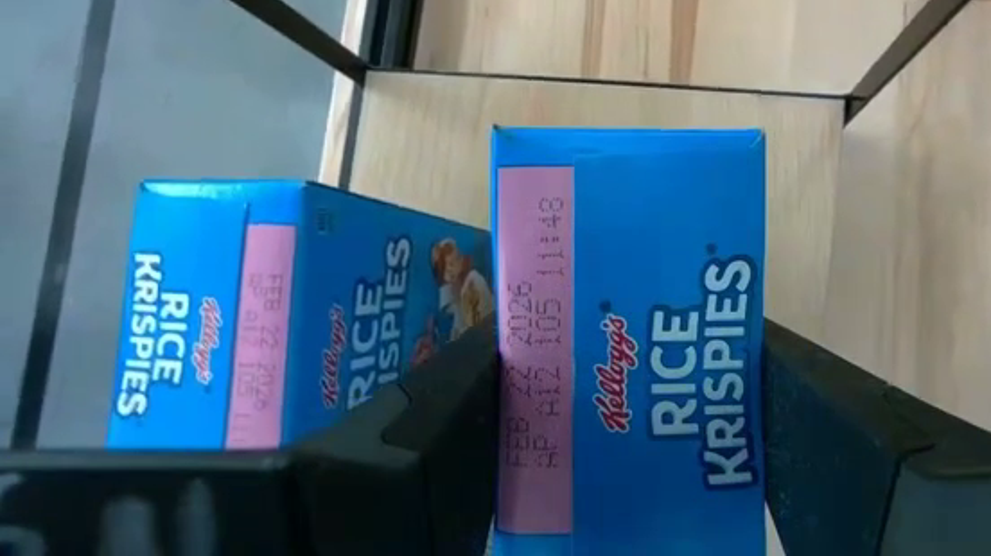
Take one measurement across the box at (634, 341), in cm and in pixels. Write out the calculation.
Actual size ≈ 4.0 cm
Edges: (499, 341), (762, 341)
Size in pixels = 762 − 499 = 263 px
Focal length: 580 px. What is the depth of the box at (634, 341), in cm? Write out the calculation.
Distance = focal length × actual size / size in pixels = 580 × 4.0 / 263 = 8.8 cm
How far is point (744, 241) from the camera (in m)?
0.088
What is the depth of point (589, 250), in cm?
8.8
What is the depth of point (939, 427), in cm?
6.5
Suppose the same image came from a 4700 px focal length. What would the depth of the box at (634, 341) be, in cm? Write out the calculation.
Distance = focal length × actual size / size in pixels = 4700 × 4.0 / 263 = 71.5 cm
